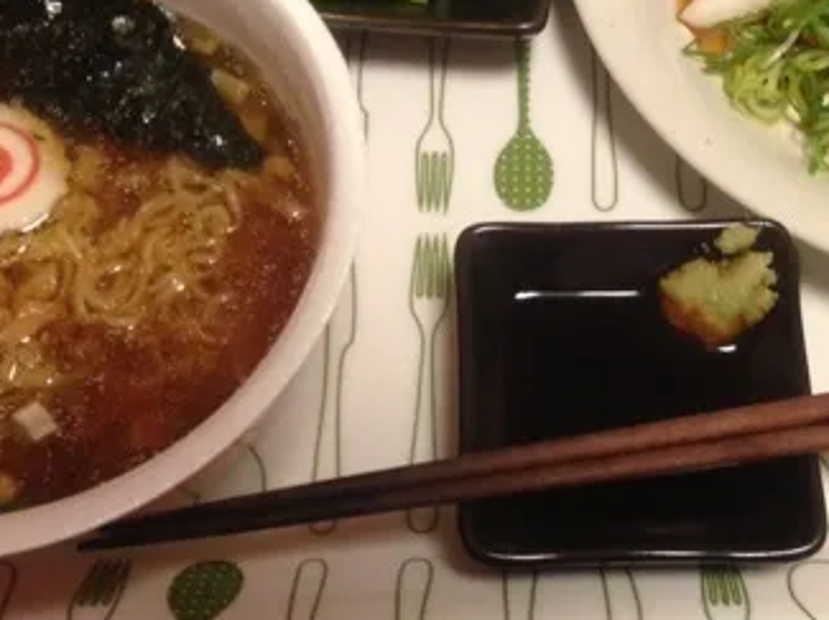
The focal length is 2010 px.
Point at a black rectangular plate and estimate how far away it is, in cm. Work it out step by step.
Pixel: (621, 373)
Endpoints: (470, 228), (774, 560)
Span in pixels = √((774 − 470)² + (560 − 228)²) = 450 px
Real span ≈ 9.7 cm
Distance = focal length × real span ÷ span in pixels = 2010 × 9.7 ÷ 450 = 43.3 cm
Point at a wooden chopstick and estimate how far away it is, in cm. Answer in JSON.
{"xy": [684, 447], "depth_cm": 39.9}
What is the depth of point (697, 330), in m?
0.439
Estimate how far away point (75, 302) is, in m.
0.406
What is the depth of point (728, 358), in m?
0.438
